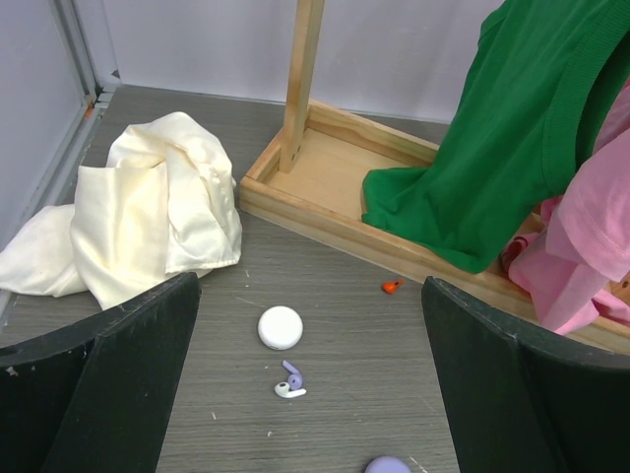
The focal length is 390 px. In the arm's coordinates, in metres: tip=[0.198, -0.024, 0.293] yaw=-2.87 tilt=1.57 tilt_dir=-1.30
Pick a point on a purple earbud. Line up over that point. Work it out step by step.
Purple earbud: pixel (296, 379)
Spot straight below the gripper: (263, 443)
Gap right in the picture ≈ 0.027 m
Gap up in the picture ≈ 0.058 m
Picture right, in the arm's axes = (cos(yaw), sin(yaw)) = (cos(-2.87), sin(-2.87)) = (-0.963, -0.268)
Picture up, in the arm's axes = (-sin(yaw), cos(yaw)) = (0.268, -0.963)
Move = gap right × picture right + gap up × picture up = 0.027 × (-0.963, -0.268) + 0.058 × (0.268, -0.963) = (-0.010, -0.063) m
New position = tip + move = (0.198, -0.024) + (-0.010, -0.063) = (0.188, -0.087) m
Distance to move = √((-0.010)² + (-0.063)²) = 0.064 m
Lined up already (within 0.02 m)? 0.064 ≥ 0.02, so no
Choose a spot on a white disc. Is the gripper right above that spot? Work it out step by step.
White disc: pixel (281, 325)
Spot straight below the gripper: (263, 443)
Gap right in the picture ≈ 0.008 m
Gap up in the picture ≈ 0.113 m
Picture right, in the arm's axes = (cos(yaw), sin(yaw)) = (cos(-2.87), sin(-2.87)) = (-0.963, -0.268)
Picture up, in the arm's axes = (-sin(yaw), cos(yaw)) = (0.268, -0.963)
Move = gap right × picture right + gap up × picture up = 0.008 × (-0.963, -0.268) + 0.113 × (0.268, -0.963) = (0.023, -0.111) m
New position = tip + move = (0.198, -0.024) + (0.023, -0.111) = (0.221, -0.135) m
Distance to move = √(0.023² + (-0.111)²) = 0.113 m
Lined up (within 0.02 m)? 0.113 ≥ 0.02, so no
